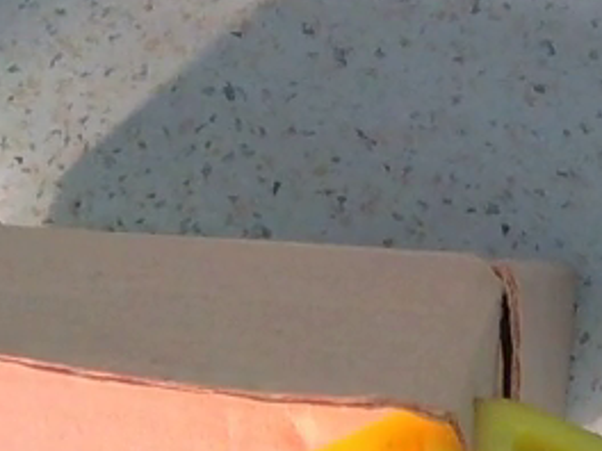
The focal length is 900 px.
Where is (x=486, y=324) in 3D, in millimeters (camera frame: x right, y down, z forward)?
(22, 12, 104)

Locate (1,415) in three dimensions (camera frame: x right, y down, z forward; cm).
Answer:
(-3.8, 2.4, 12.7)

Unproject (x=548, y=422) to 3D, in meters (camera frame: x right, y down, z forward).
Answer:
(0.023, 0.018, 0.083)

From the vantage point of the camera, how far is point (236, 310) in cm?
11.7

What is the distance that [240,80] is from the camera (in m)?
0.240

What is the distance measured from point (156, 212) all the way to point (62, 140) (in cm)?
3.6

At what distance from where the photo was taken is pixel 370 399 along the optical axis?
0.309ft

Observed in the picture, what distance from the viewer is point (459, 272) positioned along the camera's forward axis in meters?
0.116

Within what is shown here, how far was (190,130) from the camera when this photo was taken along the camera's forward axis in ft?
0.799

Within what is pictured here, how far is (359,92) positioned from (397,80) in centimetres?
1.0

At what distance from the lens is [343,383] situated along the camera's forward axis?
9.8 cm

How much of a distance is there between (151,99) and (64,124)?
2.6 cm

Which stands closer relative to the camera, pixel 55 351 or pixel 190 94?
pixel 55 351

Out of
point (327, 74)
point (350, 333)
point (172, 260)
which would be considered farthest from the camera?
point (327, 74)

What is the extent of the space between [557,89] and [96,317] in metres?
0.132

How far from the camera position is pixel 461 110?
21.7 centimetres

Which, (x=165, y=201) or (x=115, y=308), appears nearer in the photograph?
(x=115, y=308)

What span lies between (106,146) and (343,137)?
6.7cm

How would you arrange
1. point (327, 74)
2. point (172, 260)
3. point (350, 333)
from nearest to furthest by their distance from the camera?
point (350, 333), point (172, 260), point (327, 74)

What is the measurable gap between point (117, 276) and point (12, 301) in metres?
0.013

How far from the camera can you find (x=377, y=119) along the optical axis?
0.225 m

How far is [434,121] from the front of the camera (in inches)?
8.65
